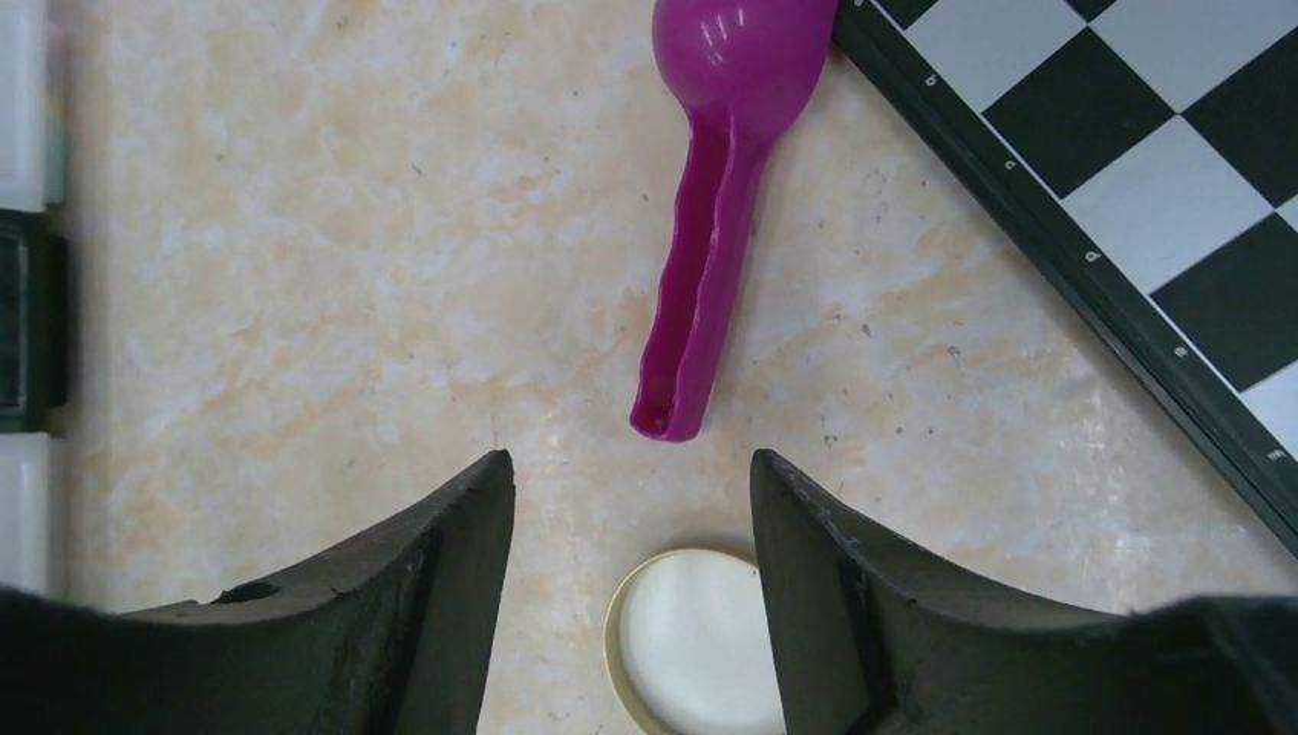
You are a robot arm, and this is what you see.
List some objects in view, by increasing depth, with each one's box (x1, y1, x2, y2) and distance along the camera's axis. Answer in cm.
black and white checkerboard: [836, 0, 1298, 553]; 18.5 cm
purple plastic scoop: [631, 0, 837, 441]; 20.8 cm
white round lid: [606, 550, 784, 735]; 26.1 cm

